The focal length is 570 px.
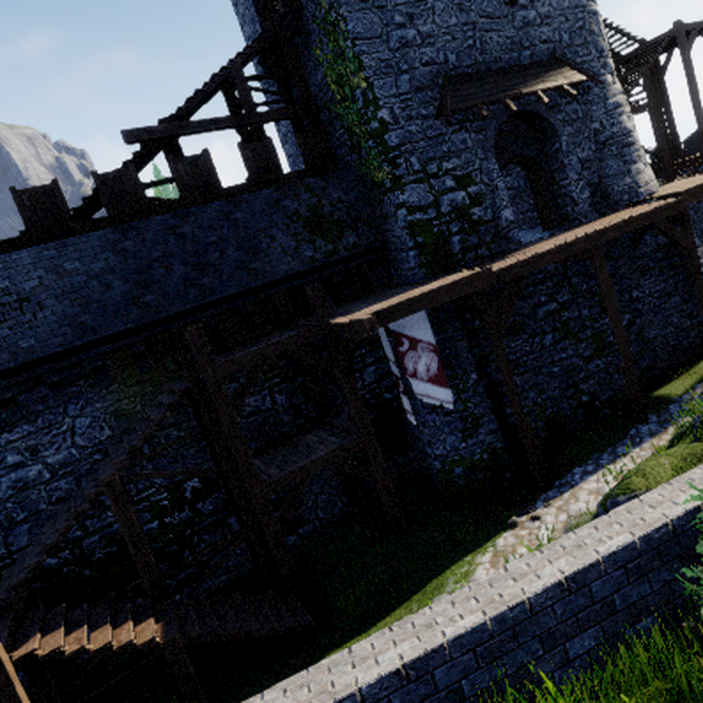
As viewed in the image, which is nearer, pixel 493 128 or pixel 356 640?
pixel 356 640

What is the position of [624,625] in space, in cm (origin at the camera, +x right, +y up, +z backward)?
(243, -242, -492)

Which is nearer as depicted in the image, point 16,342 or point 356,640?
point 356,640

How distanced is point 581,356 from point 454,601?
1422 cm

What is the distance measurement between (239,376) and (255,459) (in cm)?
249

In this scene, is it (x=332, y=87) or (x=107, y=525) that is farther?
(x=332, y=87)

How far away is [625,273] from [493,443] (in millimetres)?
8072

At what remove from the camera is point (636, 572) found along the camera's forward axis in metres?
4.89

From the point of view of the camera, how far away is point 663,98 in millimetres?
27445

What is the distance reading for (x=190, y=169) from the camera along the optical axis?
670 inches

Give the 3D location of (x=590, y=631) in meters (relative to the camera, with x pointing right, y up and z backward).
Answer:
(2.09, -2.42, -4.87)

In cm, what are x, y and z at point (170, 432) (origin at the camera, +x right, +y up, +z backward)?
(-484, -217, -1666)

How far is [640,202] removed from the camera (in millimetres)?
18380

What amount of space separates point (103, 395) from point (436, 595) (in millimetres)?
9882

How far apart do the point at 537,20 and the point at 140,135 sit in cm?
1300

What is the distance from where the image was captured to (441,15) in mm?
16347

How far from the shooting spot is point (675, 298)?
18.8 meters

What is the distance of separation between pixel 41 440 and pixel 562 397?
1436 centimetres

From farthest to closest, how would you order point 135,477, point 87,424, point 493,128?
point 493,128 → point 87,424 → point 135,477

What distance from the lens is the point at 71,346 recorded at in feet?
49.7

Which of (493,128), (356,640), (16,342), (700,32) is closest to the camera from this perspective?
(356,640)

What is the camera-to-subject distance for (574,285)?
17.8 meters

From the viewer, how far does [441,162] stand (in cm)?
1664
